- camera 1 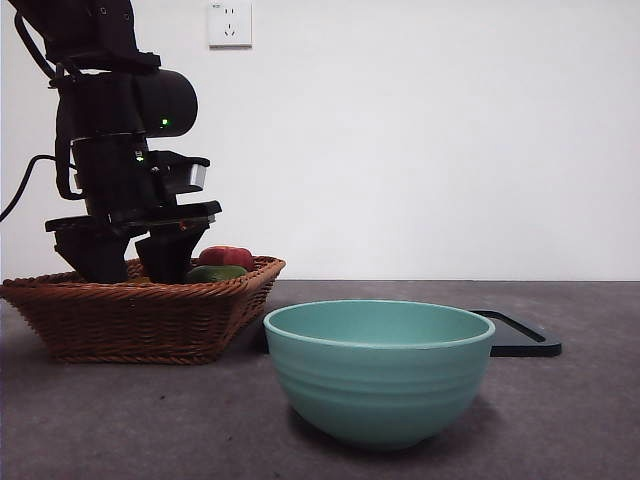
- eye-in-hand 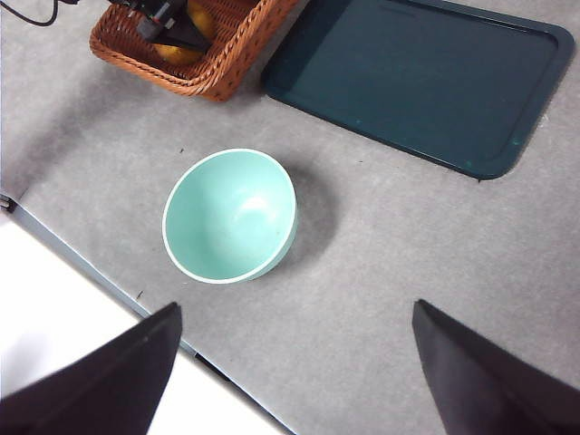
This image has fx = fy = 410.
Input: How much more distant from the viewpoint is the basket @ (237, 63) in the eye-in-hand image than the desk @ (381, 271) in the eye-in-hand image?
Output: Approximately 3.0 inches.
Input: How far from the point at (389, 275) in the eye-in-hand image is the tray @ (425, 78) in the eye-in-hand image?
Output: Approximately 7.6 inches.
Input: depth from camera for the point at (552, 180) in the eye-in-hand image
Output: Approximately 13.0 inches.
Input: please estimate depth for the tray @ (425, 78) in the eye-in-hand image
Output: Approximately 15.4 inches.
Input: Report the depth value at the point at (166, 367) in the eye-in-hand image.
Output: Approximately 4.3 inches.
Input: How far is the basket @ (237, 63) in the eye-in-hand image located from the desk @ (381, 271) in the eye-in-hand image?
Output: Approximately 10.0 inches.
